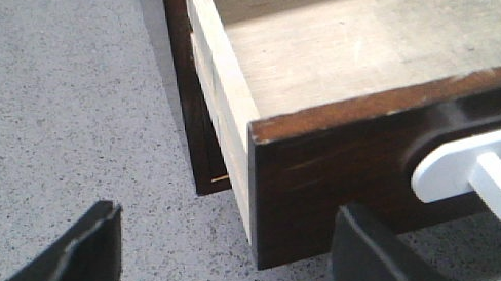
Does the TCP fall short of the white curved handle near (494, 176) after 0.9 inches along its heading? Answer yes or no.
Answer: Yes.
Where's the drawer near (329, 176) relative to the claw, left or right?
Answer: Right.
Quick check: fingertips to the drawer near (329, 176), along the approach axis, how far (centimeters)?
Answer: 5.1 centimeters.
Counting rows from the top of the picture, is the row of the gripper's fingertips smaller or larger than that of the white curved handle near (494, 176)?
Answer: Larger.
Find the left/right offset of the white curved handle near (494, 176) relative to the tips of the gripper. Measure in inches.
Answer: Right: 3.5 inches.
